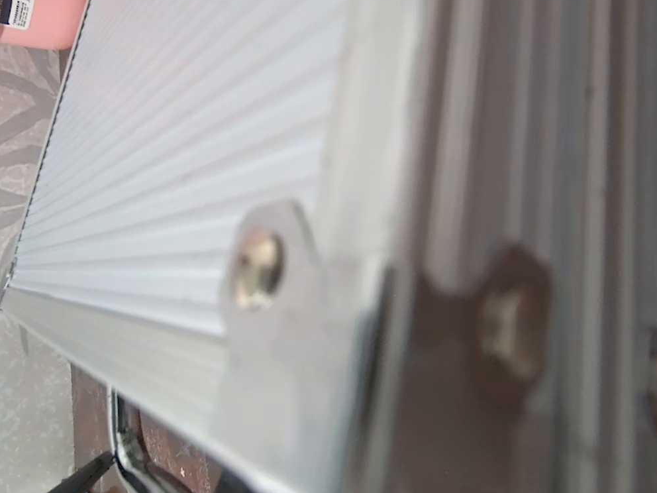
1. So is the point at (26, 366) further from the camera than 1200 mm, would you say? Return JSON.
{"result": false}
2. So is the point at (55, 428) further from the camera than 330 mm, would you say? Return JSON.
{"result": true}
3. So is the point at (401, 1) further from the camera than 30 mm, would you say? Return JSON.
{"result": true}
4. So is the point at (49, 36) further from the camera than 230 mm, would you say? Return JSON.
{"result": true}
5. So is the point at (24, 439) further from the camera than 300 mm, would you say? Return JSON.
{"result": true}
6. So is the point at (28, 65) further from the camera than 1000 mm, would you say? Return JSON.
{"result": false}
